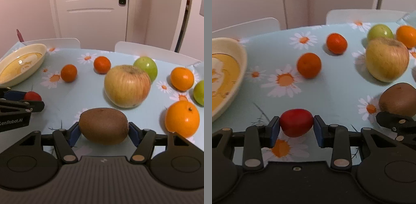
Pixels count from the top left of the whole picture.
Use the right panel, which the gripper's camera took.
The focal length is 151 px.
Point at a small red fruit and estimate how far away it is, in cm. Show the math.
Pixel: (296, 128)
Edge pixels: (281, 128), (312, 116)
Span in pixels = √((312 - 281)² + (128 - 116)²) = 33 px
Actual span ≈ 3.3 cm
Depth = focal length · actual span / span in pixels = 151 · 3.3 / 33 = 15.1 cm
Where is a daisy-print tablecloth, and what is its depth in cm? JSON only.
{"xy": [329, 87], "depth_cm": 21.6}
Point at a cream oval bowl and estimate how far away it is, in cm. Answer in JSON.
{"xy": [239, 53], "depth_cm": 23.8}
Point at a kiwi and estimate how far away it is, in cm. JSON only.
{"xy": [399, 101], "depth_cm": 14.8}
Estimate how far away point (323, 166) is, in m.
0.059
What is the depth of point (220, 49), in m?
0.268
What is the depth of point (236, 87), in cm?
18.1
